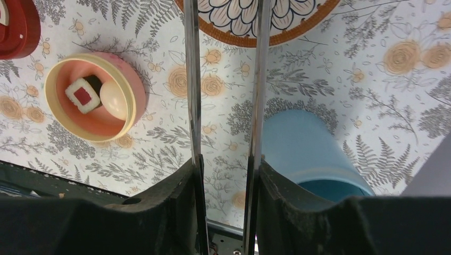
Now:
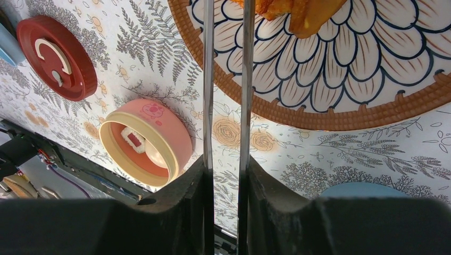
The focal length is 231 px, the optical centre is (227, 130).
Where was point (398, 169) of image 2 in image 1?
[306, 93]
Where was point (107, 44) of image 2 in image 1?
out of view
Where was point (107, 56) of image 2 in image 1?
[63, 9]
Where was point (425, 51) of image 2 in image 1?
out of view
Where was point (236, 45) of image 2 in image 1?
out of view
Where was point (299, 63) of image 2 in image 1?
[242, 8]
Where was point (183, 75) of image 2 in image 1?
[146, 27]
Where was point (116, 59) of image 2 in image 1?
[73, 13]
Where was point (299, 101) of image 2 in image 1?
[245, 32]
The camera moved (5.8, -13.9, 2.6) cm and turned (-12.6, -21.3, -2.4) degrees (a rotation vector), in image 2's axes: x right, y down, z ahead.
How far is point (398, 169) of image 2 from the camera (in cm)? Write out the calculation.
Same point in image 1: (306, 93)
Lens distortion: small
Without the rotation = (306, 93) rotated by (12.6, 21.3, 2.4) degrees = (437, 27)
Parallax in y = 27 − 169 = -142 px
Pixels from centre = 27 − 130 = -103 px
Depth = (focal length × move down − pixels from centre × move ahead) ÷ parallax = (231 × (-13.9) − (-103) × 2.6) ÷ (-142) = (-3210.9 − (-267.8)) ÷ (-142) = -2943.1 ÷ (-142) = 20.7 cm
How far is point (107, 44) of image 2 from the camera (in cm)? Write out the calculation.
Same point in image 1: out of view, so can't triangulate
Depth ≈ 27.1 cm
